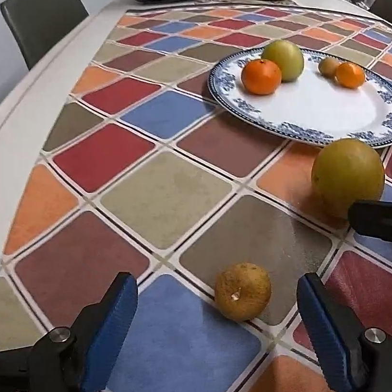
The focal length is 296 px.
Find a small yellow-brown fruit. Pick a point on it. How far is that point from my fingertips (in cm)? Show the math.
Where the fingertips would meet: pixel (216, 279), depth ≈ 13.1 cm
Small yellow-brown fruit: pixel (242, 291), depth ≈ 12.7 cm
Ahead = object depth - fingertip depth = 12.7 - 13.1 = -0.4 cm
Right of the fingertips ≈ 1.2 cm
Down from the fingertips ≈ 0.5 cm
Straight-line distance = √(ahead² + right² + down²) = √((-0.4)² + 1.2² + 0.5²) = 1.4 cm
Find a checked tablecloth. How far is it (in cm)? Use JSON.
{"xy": [168, 186], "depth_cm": 20.1}
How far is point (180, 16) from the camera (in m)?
0.532
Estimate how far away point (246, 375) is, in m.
0.121
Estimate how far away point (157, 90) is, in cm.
29.4
